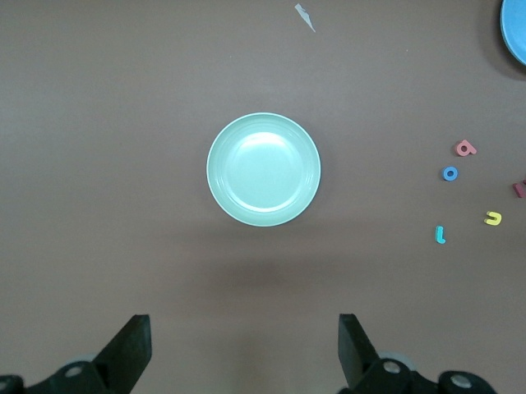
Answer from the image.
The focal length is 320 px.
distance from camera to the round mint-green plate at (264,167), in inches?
22.5
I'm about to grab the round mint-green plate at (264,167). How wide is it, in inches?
7.7
